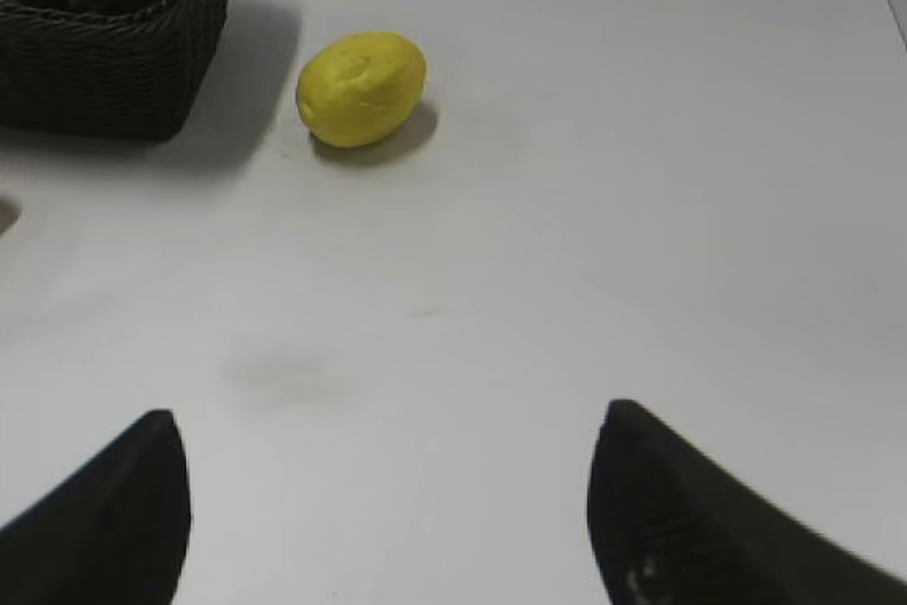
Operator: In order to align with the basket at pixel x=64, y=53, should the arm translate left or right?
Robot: I'm going with left.
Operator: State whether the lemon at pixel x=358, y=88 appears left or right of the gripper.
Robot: Left, that's it.
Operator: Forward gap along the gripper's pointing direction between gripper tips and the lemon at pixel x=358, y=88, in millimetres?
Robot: Around 349 mm to go.
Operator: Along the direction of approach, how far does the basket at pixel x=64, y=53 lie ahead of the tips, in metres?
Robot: That'd be 0.321 m.
